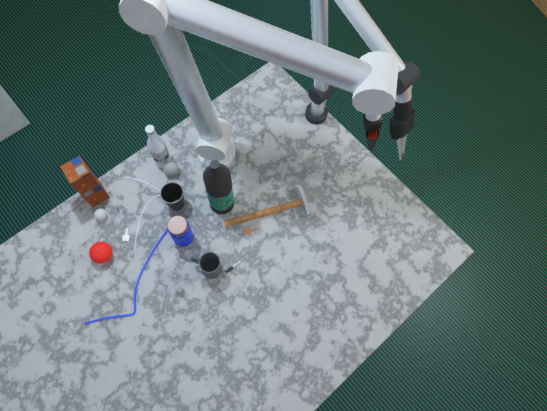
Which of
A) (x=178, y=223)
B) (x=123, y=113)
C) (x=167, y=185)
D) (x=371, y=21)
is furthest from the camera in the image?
(x=123, y=113)

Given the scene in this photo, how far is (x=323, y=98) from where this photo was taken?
1.583 meters

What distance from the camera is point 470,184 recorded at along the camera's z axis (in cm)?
264.0

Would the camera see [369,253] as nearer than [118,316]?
No

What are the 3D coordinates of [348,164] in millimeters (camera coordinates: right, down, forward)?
(286, -155, 1683)

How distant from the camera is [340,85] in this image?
1.100 metres

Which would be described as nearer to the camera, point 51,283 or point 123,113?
point 51,283

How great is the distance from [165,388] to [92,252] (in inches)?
19.55

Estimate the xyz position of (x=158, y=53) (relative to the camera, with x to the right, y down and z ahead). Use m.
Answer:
(-0.296, -0.391, 1.138)

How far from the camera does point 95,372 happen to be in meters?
1.381

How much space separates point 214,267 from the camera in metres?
1.514

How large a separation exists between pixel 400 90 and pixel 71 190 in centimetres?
199.0

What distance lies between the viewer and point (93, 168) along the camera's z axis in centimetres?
258.7

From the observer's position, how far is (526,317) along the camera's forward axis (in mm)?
2361

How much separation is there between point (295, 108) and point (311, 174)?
295mm

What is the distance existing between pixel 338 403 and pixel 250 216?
1184mm

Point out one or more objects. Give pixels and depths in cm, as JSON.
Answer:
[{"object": "ball", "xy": [100, 214], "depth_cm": 153.0}, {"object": "bottle", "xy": [157, 146], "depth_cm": 151.1}, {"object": "mug", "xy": [209, 264], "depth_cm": 151.6}]

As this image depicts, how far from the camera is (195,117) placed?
4.529ft
